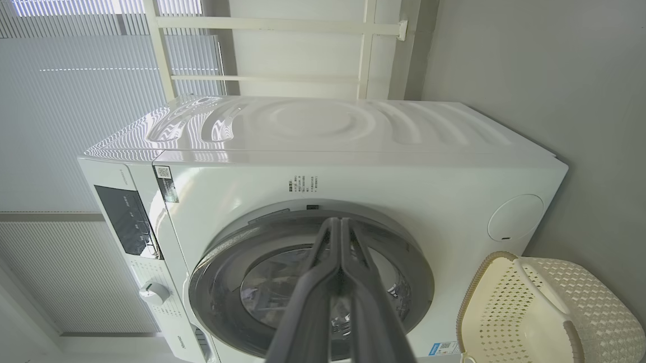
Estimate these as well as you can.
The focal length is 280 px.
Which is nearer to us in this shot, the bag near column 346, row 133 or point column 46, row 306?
Not in view.
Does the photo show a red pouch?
No.
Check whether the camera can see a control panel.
Yes.
